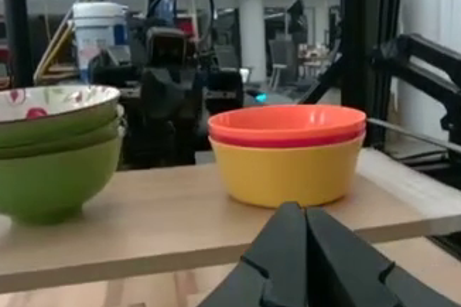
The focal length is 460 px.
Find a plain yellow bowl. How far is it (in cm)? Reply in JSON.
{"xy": [287, 176], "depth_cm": 31.6}
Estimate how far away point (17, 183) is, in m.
0.286
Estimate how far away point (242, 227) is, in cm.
29.6
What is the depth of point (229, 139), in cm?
32.3
